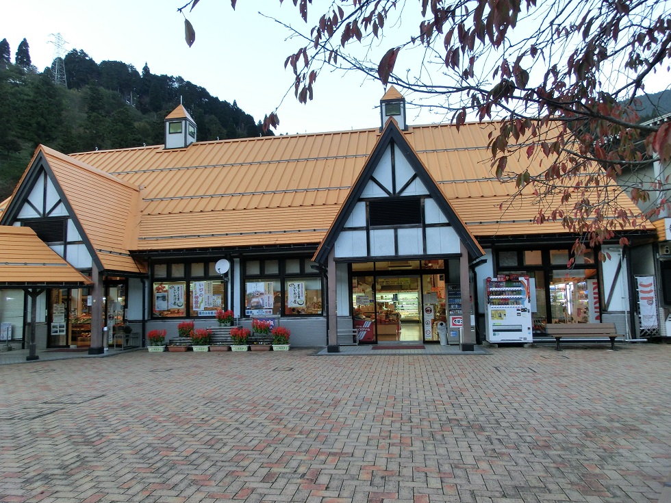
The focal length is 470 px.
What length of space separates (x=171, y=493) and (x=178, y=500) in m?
0.21

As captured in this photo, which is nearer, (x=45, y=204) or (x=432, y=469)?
(x=432, y=469)

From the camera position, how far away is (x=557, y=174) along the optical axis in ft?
15.6

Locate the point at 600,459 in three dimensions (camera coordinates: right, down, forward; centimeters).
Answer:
(289, 227, 515)

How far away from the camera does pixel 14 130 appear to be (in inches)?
1932

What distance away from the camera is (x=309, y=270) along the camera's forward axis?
17.5 metres

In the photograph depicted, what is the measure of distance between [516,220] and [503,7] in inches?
567

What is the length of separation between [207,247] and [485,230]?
992cm

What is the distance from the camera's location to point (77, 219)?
53.4 ft

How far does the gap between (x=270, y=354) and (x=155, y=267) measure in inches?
258

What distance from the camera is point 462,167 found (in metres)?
19.6

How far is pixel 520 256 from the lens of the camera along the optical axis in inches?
657

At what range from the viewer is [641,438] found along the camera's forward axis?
5.82m

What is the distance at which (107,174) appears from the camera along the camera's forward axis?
19.5 m

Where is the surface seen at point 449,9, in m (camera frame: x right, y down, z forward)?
(0.90, -1.92, 3.75)

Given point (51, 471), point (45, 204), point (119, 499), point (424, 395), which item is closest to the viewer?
point (119, 499)

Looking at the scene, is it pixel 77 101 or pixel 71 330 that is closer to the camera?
pixel 71 330

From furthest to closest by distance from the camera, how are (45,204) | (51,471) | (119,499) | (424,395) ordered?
1. (45,204)
2. (424,395)
3. (51,471)
4. (119,499)

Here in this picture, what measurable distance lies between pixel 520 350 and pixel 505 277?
253cm

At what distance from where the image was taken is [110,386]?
10234mm

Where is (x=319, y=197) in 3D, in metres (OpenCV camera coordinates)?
(-0.65, -2.18, 19.08)

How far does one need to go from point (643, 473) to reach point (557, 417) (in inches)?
84.6

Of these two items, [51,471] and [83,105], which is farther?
[83,105]
